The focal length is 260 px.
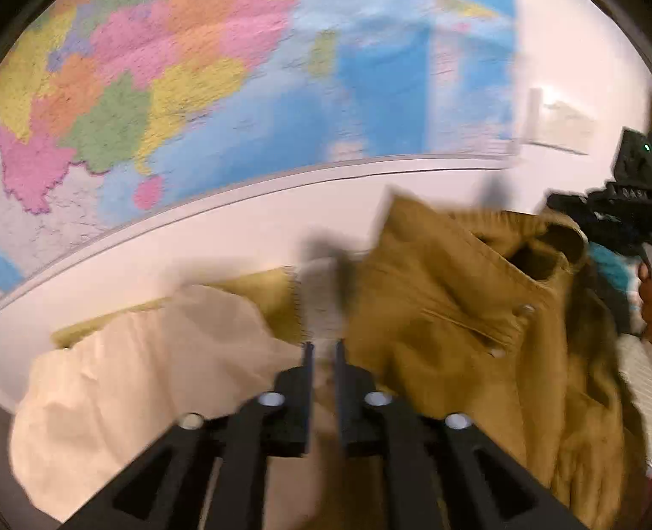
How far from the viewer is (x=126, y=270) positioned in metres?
0.253

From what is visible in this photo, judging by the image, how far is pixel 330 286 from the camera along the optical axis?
335 mm

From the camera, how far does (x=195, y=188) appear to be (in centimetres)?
21.5

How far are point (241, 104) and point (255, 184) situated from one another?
0.085 meters

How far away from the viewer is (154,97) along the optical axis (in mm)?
131

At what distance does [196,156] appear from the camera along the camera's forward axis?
0.614ft

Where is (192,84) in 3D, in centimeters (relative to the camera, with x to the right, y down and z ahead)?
(-9.4, -13.2, 13.6)

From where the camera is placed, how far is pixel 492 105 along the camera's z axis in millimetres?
218

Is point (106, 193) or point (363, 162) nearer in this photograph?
point (106, 193)

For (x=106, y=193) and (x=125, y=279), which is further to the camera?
(x=125, y=279)

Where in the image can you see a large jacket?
[462, 314]

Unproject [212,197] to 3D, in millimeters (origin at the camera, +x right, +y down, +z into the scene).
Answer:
(-109, -66, 230)

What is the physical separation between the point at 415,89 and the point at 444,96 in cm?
5.2

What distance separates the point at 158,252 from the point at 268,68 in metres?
0.225

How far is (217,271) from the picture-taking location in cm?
30.3

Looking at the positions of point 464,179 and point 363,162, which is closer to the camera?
point 363,162

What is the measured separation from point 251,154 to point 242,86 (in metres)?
0.064

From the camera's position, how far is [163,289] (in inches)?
11.53
